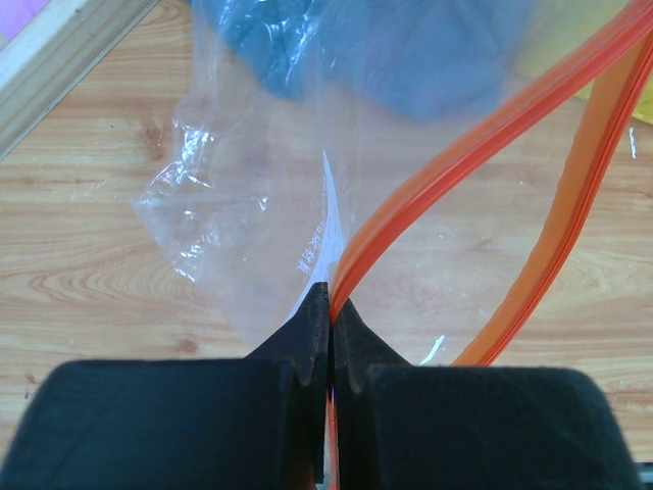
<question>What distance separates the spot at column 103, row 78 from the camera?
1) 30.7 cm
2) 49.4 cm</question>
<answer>1</answer>
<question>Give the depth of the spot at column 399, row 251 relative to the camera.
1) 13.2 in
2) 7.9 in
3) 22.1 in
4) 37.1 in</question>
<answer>1</answer>
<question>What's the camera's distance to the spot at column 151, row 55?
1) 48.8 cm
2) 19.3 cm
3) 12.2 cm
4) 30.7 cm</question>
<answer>4</answer>
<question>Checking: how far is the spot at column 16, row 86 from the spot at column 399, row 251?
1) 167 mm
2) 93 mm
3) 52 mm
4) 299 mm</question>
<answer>4</answer>
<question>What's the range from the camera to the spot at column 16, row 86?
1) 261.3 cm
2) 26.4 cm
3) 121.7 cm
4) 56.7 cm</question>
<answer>2</answer>
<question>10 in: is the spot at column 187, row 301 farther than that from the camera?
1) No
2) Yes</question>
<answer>2</answer>
